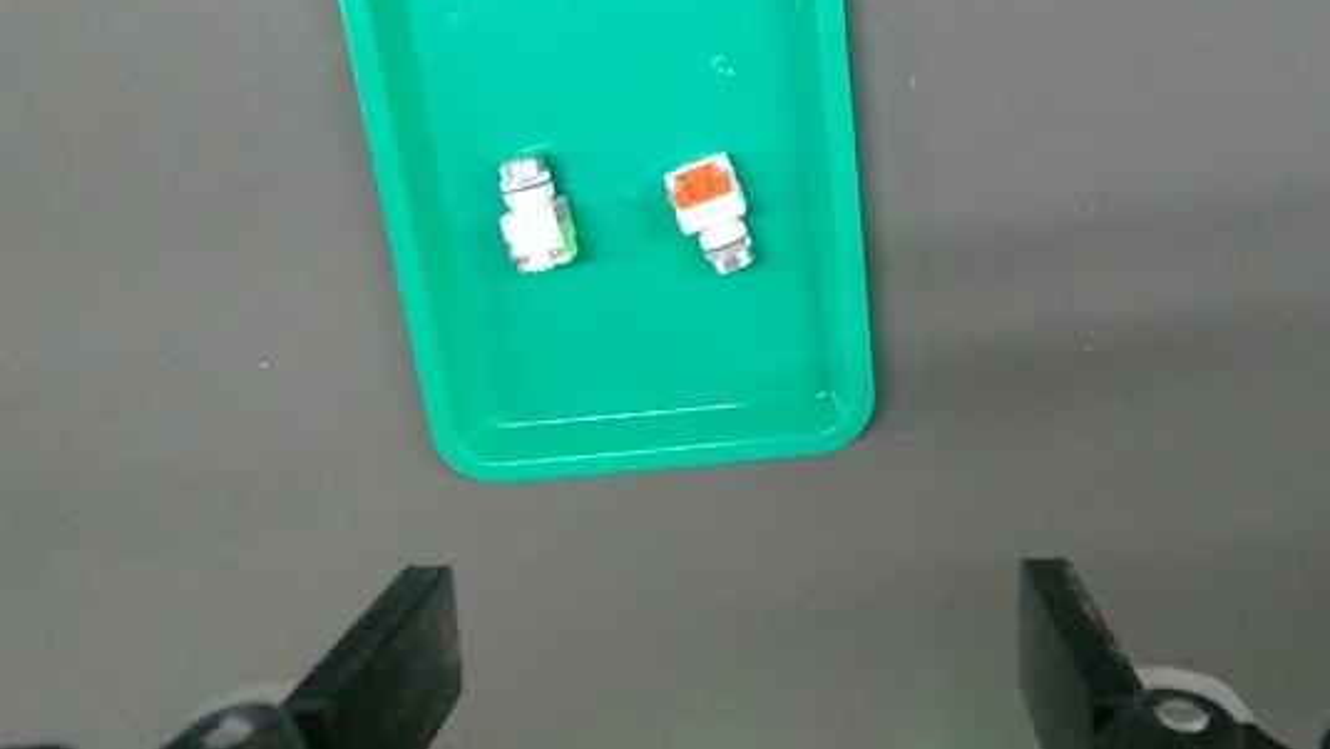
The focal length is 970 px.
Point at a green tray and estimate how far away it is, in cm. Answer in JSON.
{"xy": [622, 28], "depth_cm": 53.5}
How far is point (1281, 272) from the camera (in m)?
0.581
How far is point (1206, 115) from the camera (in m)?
0.555
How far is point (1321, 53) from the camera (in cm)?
54.6
